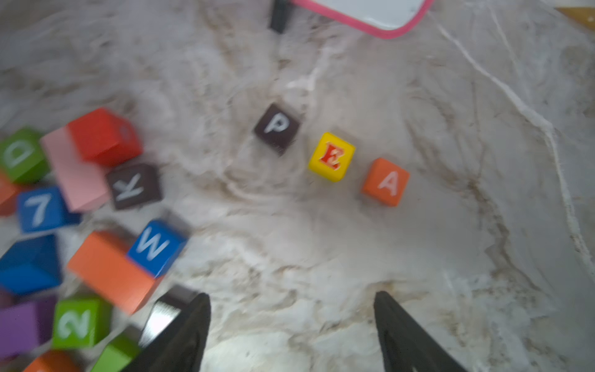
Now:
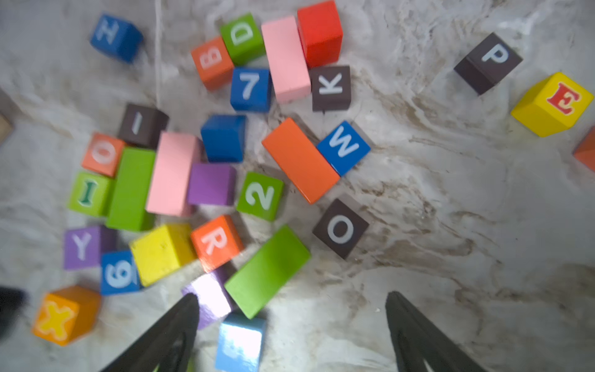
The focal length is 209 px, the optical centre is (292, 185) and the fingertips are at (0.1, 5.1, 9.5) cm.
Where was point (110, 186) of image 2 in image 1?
out of view
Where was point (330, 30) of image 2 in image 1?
[108, 139]
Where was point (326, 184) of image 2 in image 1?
[143, 290]
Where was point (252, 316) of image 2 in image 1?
out of view
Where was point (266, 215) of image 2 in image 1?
[86, 341]
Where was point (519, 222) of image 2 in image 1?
[329, 261]
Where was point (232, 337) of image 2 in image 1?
out of view
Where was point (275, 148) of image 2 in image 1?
[81, 270]
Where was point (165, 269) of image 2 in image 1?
out of view
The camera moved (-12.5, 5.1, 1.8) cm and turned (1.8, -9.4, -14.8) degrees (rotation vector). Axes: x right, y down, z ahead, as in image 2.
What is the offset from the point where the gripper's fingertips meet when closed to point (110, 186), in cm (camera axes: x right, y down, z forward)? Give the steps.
Same point in image 1: out of view, so can't triangulate
Estimated depth: about 16.1 cm
Right of the camera = (x - centre x) * depth / focal length = (110 - 292) * 16.1 / 209 = -14.0 cm
Down from the camera = (y - centre y) * depth / focal length = (186 - 185) * 16.1 / 209 = 0.1 cm
From the fingertips = (right, down, depth) - fingertips = (-14.0, 0.1, 16.1) - (0.1, 5.1, 9.5) = (-14.1, -5.0, 6.6) cm
Is that point where the fingertips would close? no
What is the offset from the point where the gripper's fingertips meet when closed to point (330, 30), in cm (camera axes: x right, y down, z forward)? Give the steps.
Same point in image 1: (108, 139)
Lens distortion: small
Without the rotation = (108, 139) rotated by (-1.8, 9.4, 14.8) degrees = (177, 115)
Disparity in x = 177 - 330 = -153 px
Pixels from centre = 177 - 292 = -115 px
Depth = (focal length * move right - pixels from centre * move ahead) / disparity = (209 * (-12.5) - (-115) * 1.8) / (-153) = (-2612.5 - (-207)) / (-153) = -2405.5 / (-153) = 15.7 cm
Right of the camera: about 2.8 cm
Down from the camera: about -10.8 cm
From the fingertips = (right, down, depth) - fingertips = (2.8, -10.8, 15.7) - (0.1, 5.1, 9.5) = (2.7, -15.9, 6.2) cm
Is that point where the fingertips would close? no
